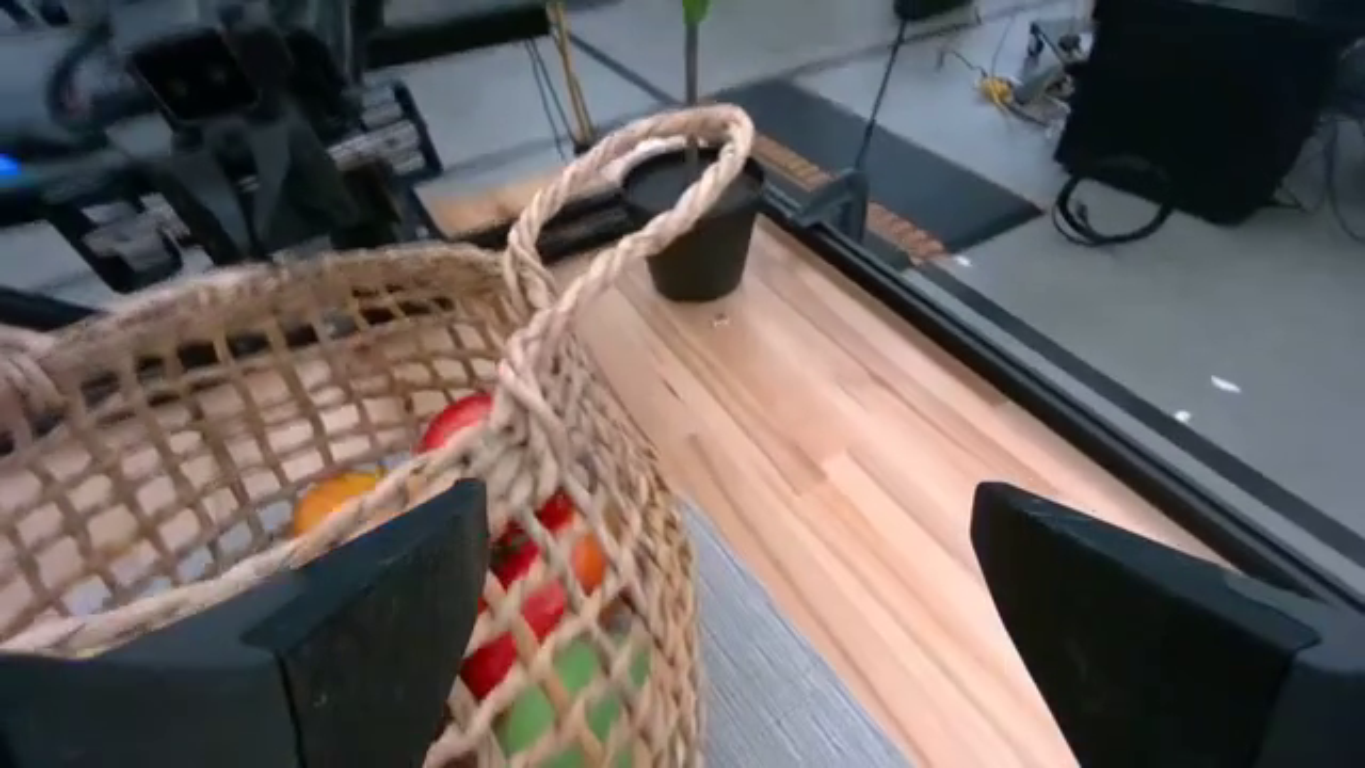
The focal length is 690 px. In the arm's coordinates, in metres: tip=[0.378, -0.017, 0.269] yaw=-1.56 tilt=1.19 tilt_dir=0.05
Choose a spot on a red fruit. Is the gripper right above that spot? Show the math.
Red fruit: pixel (491, 662)
Going straight down, the gripper lands: below the picture
Gap right in the picture ≈ -0.078 m
Gap up in the picture ≈ 0.030 m
Picture right, in the arm's axes = (cos(yaw), sin(yaw)) = (cos(-1.56), sin(-1.56)) = (0.011, -1.000)
Picture up, in the arm's axes = (-sin(yaw), cos(yaw)) = (1.000, 0.011)
Move = gap right × picture right + gap up × picture up = -0.078 × (0.011, -1.000) + 0.030 × (1.000, 0.011) = (0.029, 0.078) m
Goal = tip + move = (0.378, -0.017) + (0.029, 0.078) = (0.407, 0.061) m
Distance to move = √(0.029² + 0.078²) = 0.083 m
Lined up (within 0.02 m)? 0.083 ≥ 0.02, so no
